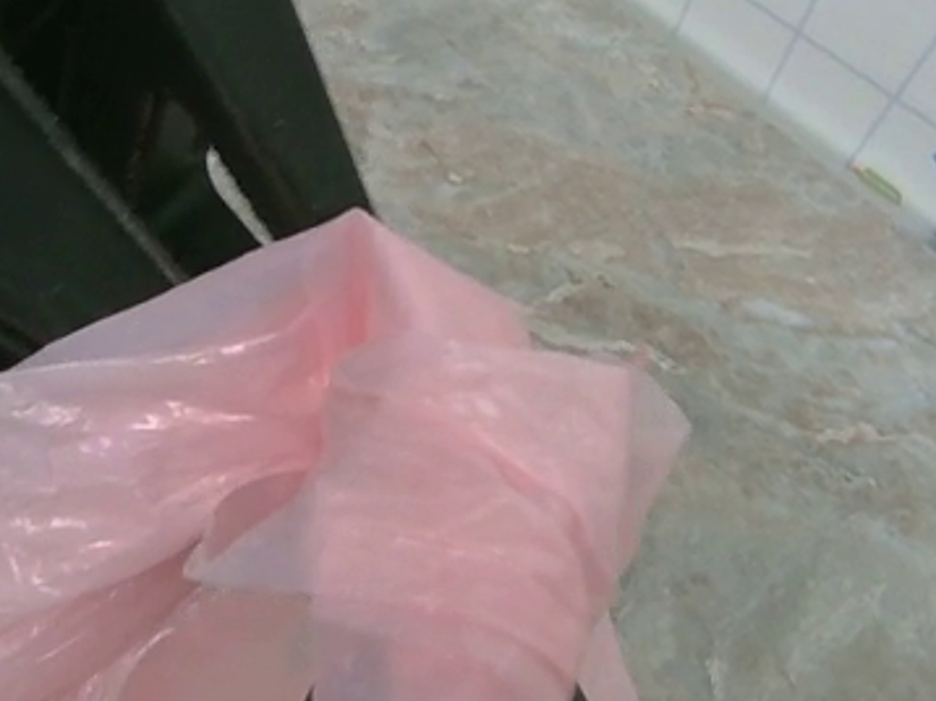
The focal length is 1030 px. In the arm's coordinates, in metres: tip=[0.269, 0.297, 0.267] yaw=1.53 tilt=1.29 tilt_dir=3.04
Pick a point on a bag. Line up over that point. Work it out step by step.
Bag: pixel (301, 474)
Spot straight below the gripper: (442, 574)
Gap right in the picture ≈ -0.014 m
Gap up in the picture ≈ 0.006 m
Picture right, in the arm's axes = (cos(yaw), sin(yaw)) = (cos(1.53), sin(1.53)) = (0.041, 0.999)
Picture up, in the arm's axes = (-sin(yaw), cos(yaw)) = (-0.999, 0.041)
Move = gap right × picture right + gap up × picture up = -0.014 × (0.041, 0.999) + 0.006 × (-0.999, 0.041) = (-0.007, -0.014) m
Target = tip + move = (0.269, 0.297) + (-0.007, -0.014) = (0.262, 0.283) m
Distance to move = √((-0.007)² + (-0.014)²) = 0.016 m
Already lined up (within 0.02 m)? 0.016 < 0.02, so yes
